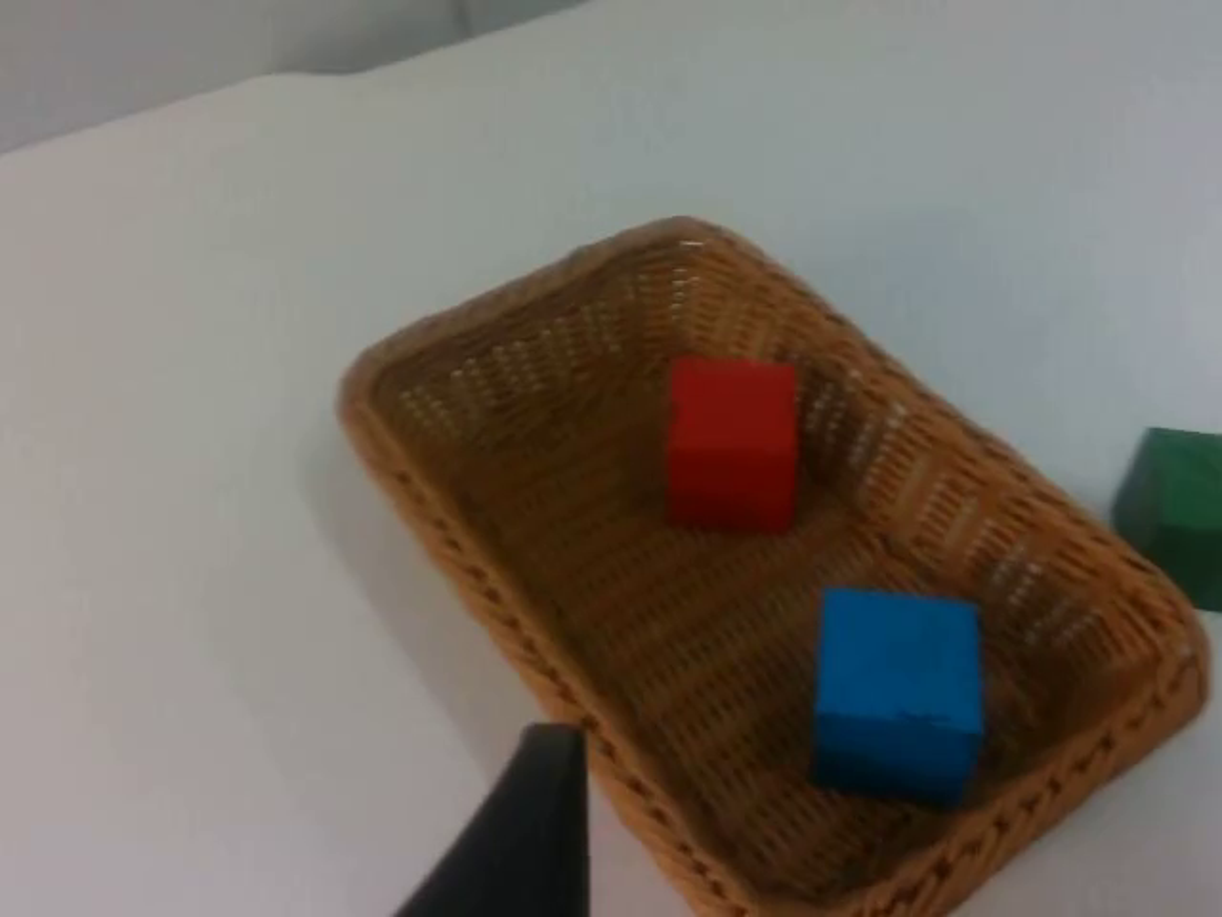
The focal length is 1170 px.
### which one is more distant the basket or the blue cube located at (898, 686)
the basket

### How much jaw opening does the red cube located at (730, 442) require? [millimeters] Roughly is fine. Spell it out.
fifty millimetres

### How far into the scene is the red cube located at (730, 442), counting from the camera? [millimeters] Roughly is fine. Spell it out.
four hundred forty-four millimetres

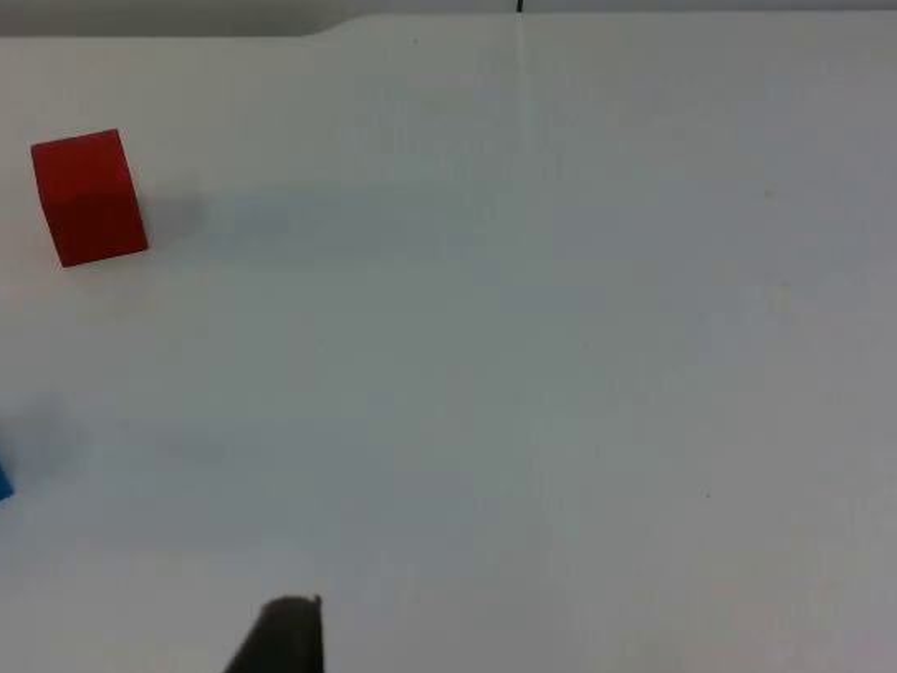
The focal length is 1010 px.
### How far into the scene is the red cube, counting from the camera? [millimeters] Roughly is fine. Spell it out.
five hundred thirty-six millimetres

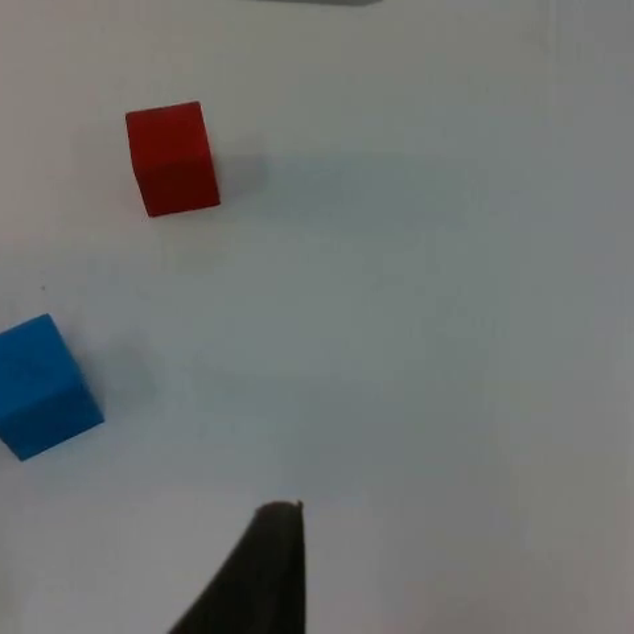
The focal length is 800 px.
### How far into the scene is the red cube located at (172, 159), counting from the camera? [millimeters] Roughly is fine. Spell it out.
four hundred ninety-five millimetres

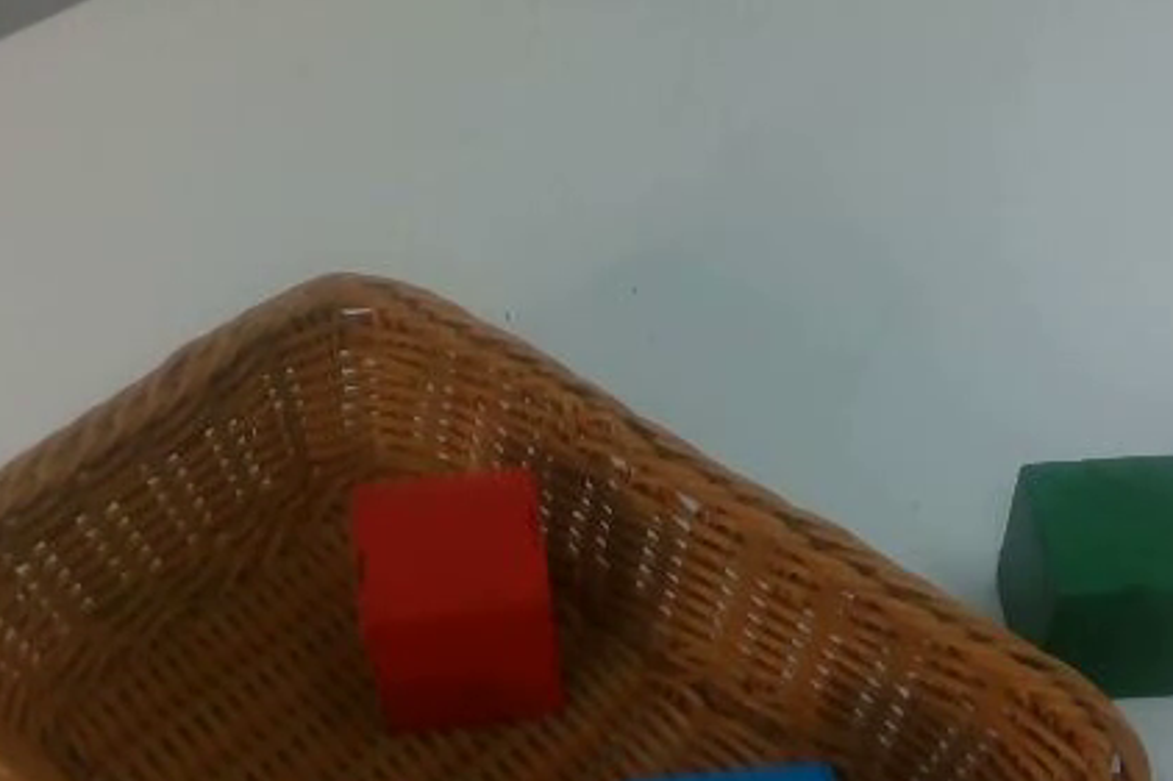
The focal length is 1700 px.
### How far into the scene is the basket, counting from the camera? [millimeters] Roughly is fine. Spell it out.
four hundred sixty-nine millimetres

